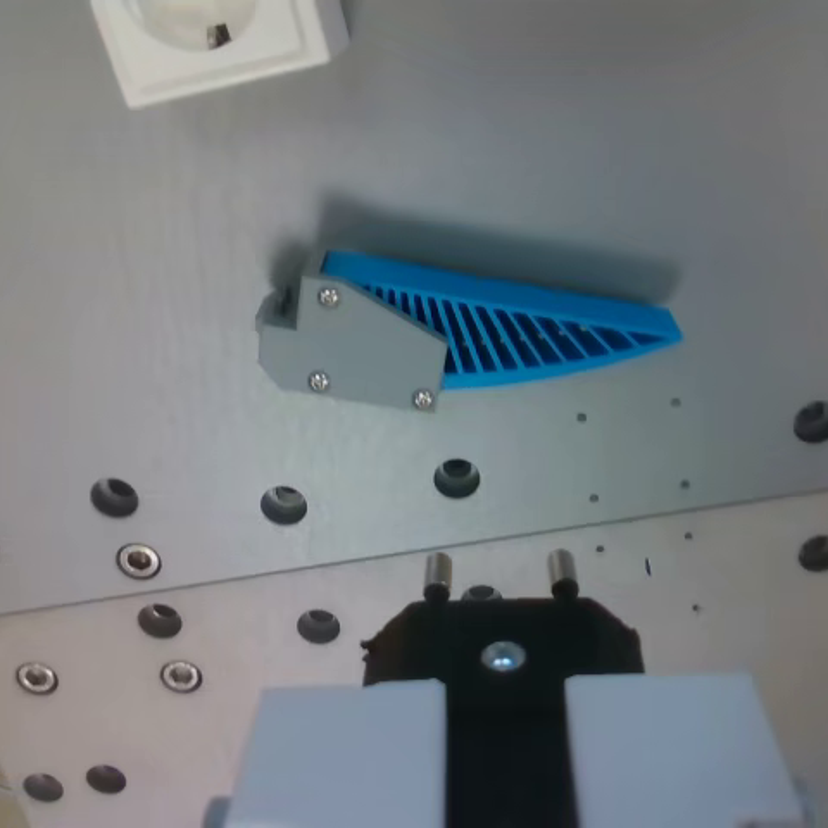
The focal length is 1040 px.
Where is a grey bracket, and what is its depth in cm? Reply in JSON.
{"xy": [335, 344], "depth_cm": 34.5}
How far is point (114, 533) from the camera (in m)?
0.42
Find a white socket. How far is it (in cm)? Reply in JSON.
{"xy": [171, 47], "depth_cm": 29.4}
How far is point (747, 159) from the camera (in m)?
0.36
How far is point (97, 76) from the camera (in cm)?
34.4
